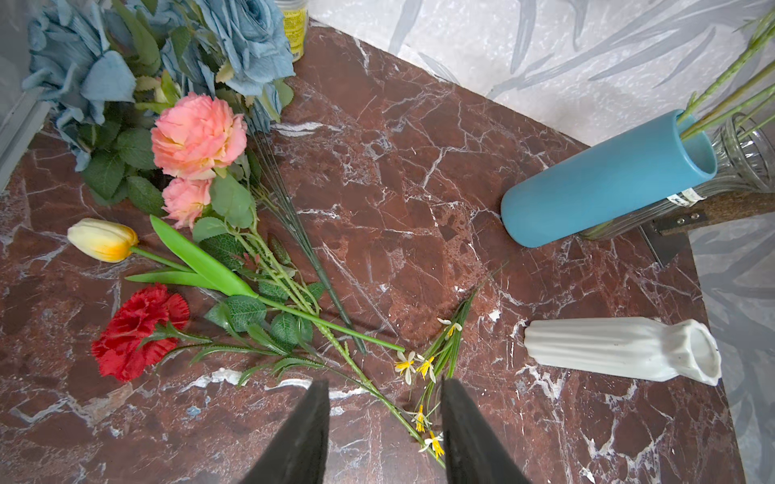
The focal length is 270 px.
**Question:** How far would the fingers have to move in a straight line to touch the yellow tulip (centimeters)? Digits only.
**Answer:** 29.1

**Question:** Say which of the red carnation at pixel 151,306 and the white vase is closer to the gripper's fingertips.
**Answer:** red carnation

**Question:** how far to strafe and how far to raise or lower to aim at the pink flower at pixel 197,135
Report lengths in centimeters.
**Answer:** 14.3 to the left, 6.2 up

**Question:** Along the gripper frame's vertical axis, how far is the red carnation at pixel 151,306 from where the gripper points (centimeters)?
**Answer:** 5.9 down

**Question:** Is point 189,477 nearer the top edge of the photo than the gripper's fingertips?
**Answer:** no

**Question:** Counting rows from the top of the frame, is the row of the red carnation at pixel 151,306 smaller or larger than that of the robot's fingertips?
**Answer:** smaller

